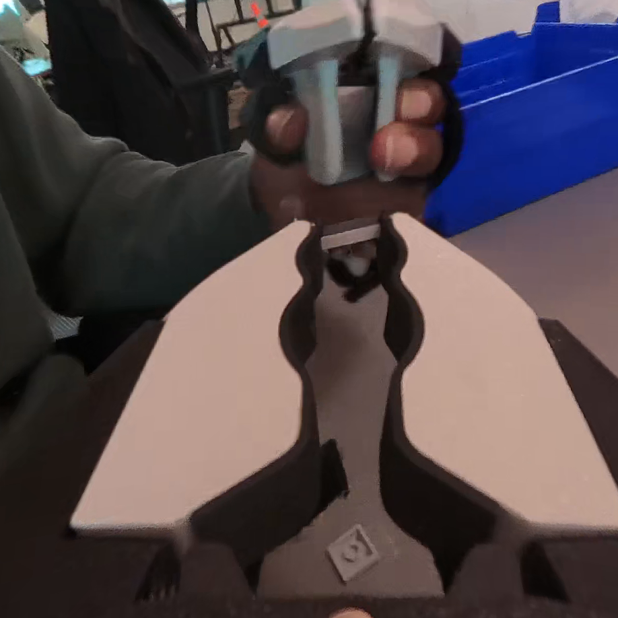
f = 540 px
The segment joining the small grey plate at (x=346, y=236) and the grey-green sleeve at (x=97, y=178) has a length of 29.9 centimetres.
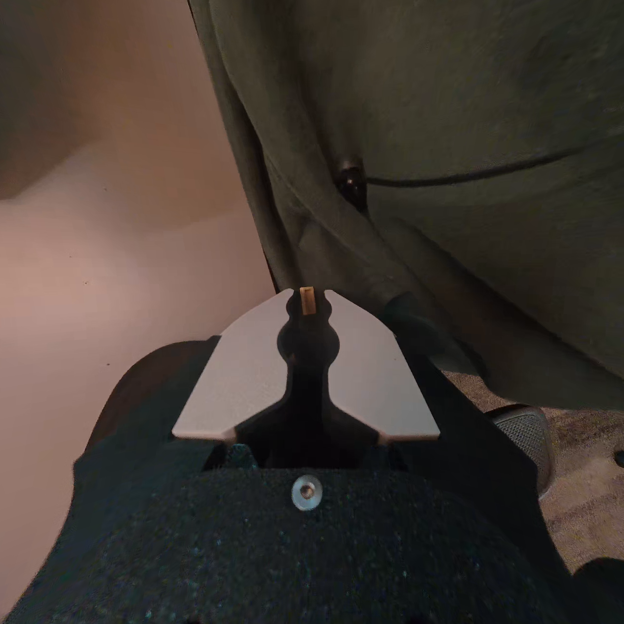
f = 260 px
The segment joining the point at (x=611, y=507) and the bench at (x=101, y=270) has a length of 200.0 centimetres.
